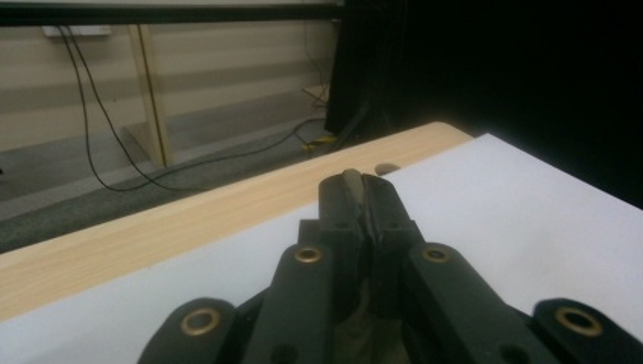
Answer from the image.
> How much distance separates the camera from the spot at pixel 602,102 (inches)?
38 inches
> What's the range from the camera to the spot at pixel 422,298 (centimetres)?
7 centimetres
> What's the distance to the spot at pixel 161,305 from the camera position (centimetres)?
27 centimetres
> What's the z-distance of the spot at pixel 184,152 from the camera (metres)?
1.56 metres
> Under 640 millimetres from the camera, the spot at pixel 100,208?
No
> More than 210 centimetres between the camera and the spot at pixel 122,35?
No
